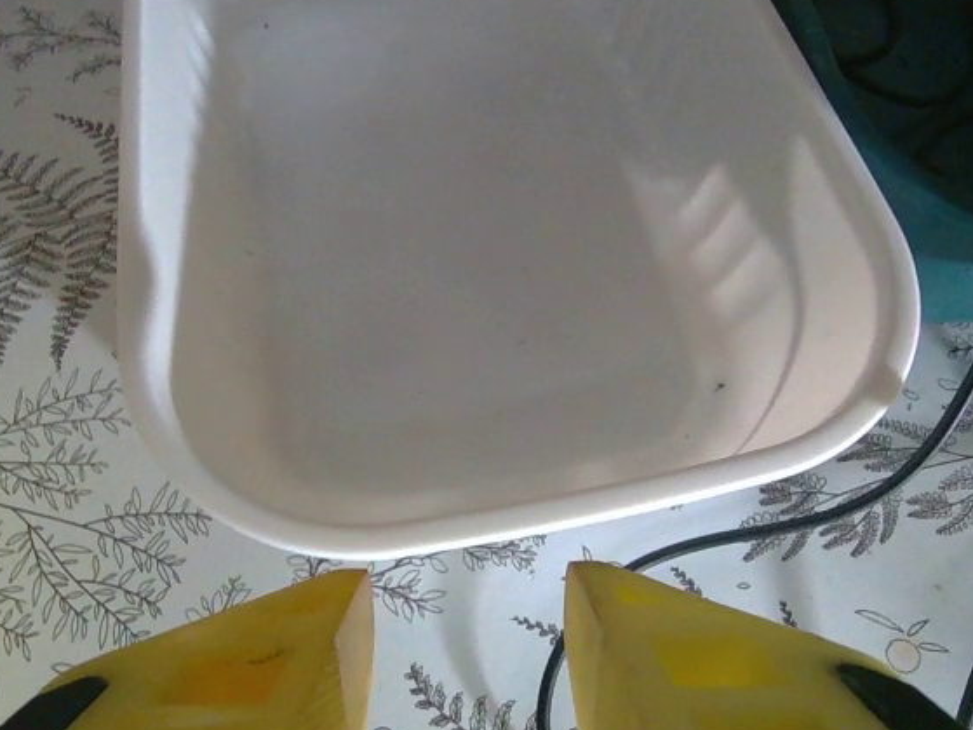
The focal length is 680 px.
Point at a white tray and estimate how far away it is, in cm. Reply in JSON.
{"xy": [514, 244], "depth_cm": 21.6}
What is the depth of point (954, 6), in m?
0.27
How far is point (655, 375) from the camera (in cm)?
19.7
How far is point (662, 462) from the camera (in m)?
0.19
